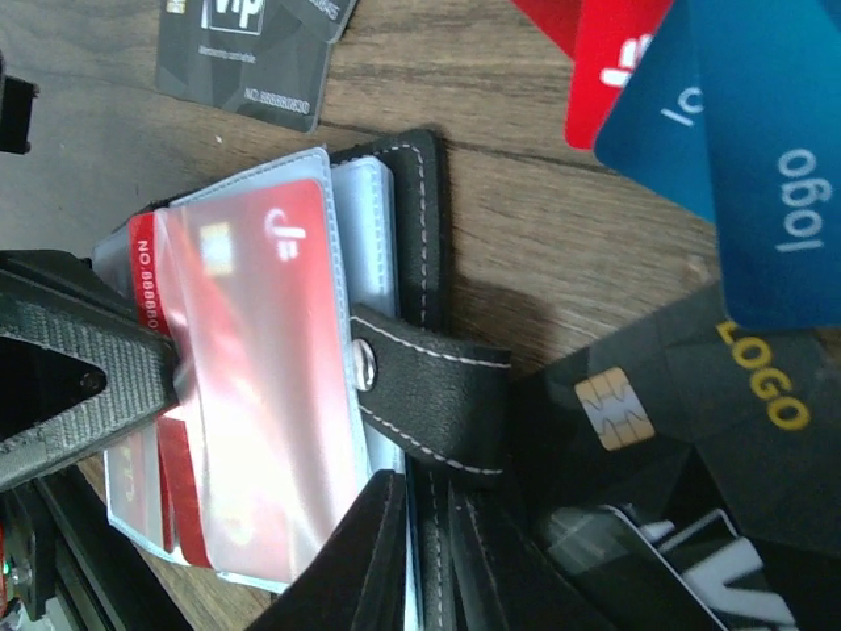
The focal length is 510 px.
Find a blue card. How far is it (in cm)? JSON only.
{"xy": [652, 138], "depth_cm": 7.0}
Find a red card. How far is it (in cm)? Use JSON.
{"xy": [618, 29], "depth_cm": 7.2}
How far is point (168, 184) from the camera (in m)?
0.166
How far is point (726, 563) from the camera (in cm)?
7.0
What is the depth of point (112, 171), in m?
0.195
